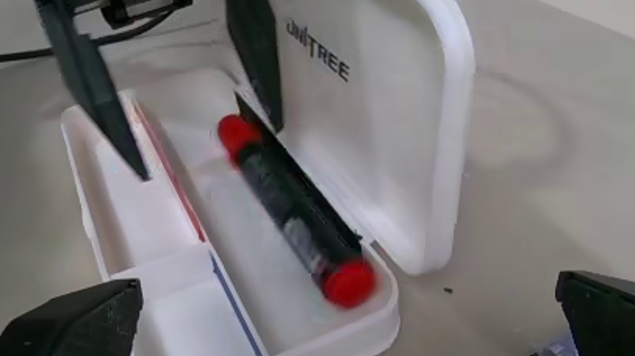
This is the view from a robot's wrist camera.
the red marker at (327, 247) width estimate = 0.7 inches
the red marker at (327, 247) depth (from camera) = 8.1 inches
